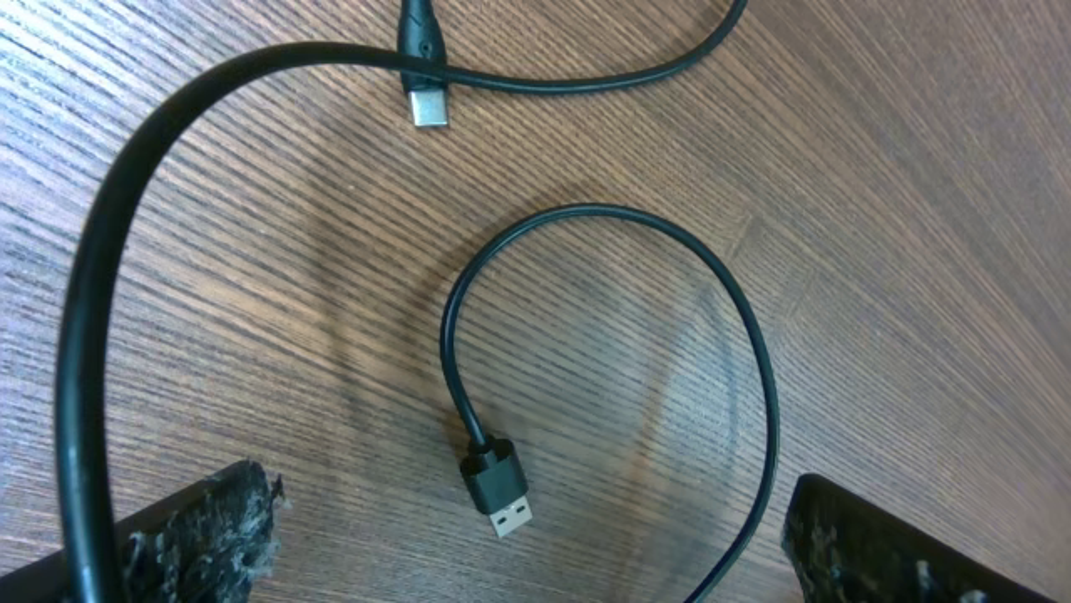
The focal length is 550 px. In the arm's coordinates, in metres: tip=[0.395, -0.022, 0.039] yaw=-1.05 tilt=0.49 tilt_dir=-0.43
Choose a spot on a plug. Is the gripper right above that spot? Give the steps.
Plug: at (492, 471)
Spot straight below the gripper: (457, 403)
Error right in the picture ~ 0.008 m
Error up in the picture ~ -0.018 m
Picture right, in the arm's axes = (cos(yaw), sin(yaw)) = (cos(-1.05), sin(-1.05)) = (0.498, -0.867)
Picture up, in the arm's axes = (-sin(yaw), cos(yaw)) = (0.867, 0.498)
Move = error right * picture right + error up * picture up = 0.008 * (0.498, -0.867) + (-0.018) * (0.867, 0.498) = (-0.012, -0.016) m
New position = tip + move = (0.395, -0.022) + (-0.012, -0.016) = (0.383, -0.038) m
Distance to move = sqrt((-0.012)**2 + (-0.016)**2) = 0.02000 m
Lined up (within 0.02 m)? 0.02000 >= 0.02, so no
